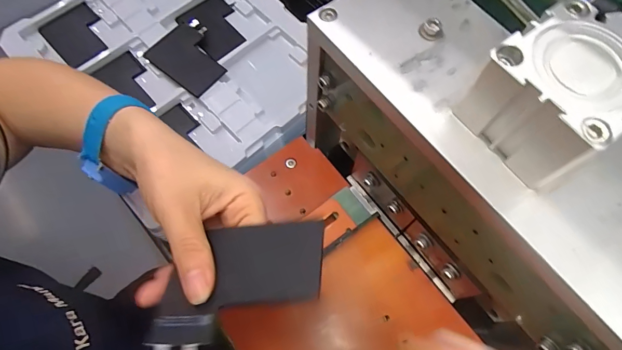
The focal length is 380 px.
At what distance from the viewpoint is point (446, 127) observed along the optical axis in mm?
178

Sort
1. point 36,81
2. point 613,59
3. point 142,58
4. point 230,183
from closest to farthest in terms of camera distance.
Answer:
point 613,59, point 230,183, point 36,81, point 142,58

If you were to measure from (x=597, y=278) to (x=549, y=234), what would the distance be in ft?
0.080

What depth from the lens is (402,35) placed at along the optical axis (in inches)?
7.69

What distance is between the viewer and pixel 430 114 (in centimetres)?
18.0

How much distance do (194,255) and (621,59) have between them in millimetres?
205

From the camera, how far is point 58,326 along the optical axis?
0.240 metres

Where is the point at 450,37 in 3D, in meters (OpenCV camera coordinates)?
(0.073, -0.072, 0.196)

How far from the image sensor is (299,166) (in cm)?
31.6

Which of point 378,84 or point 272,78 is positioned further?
point 272,78

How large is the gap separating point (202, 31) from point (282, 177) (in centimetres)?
24.3

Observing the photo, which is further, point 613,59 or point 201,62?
point 201,62

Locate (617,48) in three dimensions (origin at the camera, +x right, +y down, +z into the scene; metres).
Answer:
(0.117, -0.048, 0.144)

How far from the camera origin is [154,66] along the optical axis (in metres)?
0.432

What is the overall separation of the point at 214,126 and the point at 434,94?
27.9cm

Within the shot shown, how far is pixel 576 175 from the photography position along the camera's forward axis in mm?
167

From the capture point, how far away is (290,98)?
408 millimetres

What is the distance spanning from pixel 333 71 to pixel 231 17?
29.7 centimetres

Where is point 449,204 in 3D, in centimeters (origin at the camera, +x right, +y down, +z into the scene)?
(7.4, 1.6, 20.0)

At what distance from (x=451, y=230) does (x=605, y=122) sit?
0.329 ft

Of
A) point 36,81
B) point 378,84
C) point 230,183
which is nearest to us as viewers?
point 378,84

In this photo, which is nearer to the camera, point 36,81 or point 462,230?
point 462,230

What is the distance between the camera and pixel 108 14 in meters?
0.469
